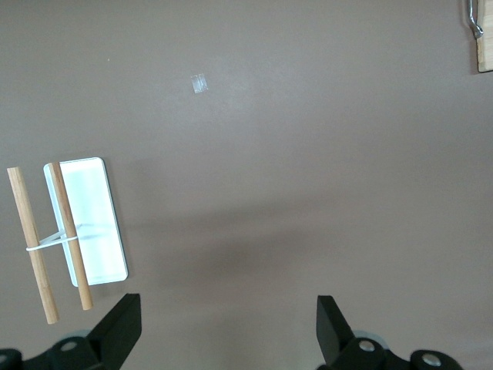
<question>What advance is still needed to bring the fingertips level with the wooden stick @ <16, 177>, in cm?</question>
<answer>25.4</answer>
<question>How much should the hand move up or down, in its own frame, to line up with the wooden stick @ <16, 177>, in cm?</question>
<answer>up by 5.5</answer>
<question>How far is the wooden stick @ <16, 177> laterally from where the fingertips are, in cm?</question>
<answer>left by 31.5</answer>
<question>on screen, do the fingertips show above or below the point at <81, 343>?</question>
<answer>above</answer>
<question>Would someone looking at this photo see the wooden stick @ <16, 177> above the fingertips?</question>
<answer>yes</answer>
